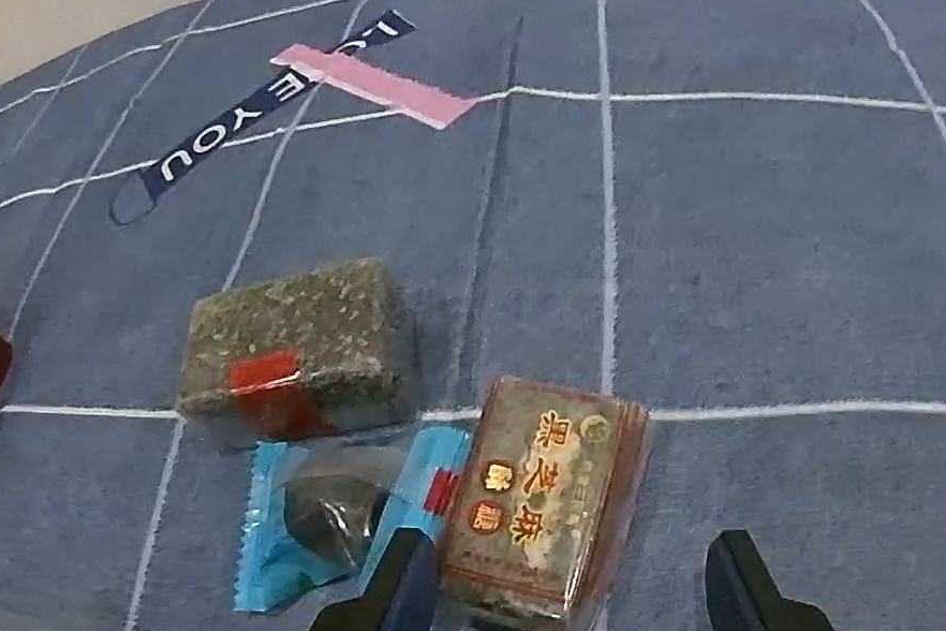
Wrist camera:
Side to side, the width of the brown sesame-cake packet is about 3.4 cm.
